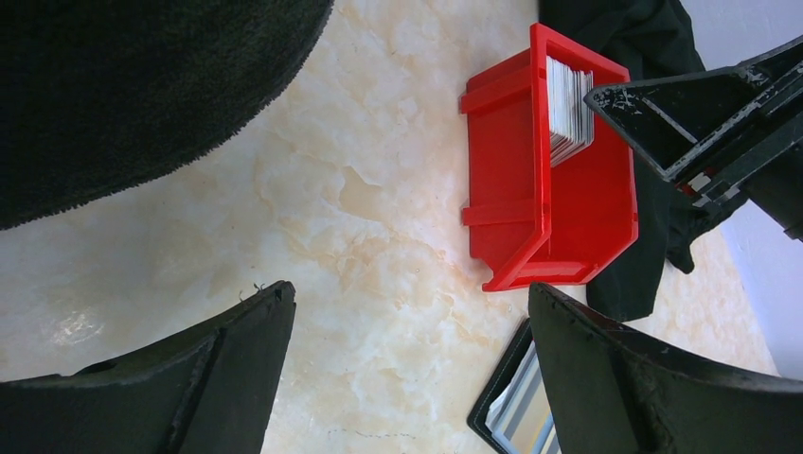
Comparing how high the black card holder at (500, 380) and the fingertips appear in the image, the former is lower.
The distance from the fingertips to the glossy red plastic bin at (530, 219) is 141 millimeters.
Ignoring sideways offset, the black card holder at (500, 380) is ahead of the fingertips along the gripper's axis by 36 millimeters.
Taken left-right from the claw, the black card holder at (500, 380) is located 74 millimeters right.
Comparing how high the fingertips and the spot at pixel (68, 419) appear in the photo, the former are higher.
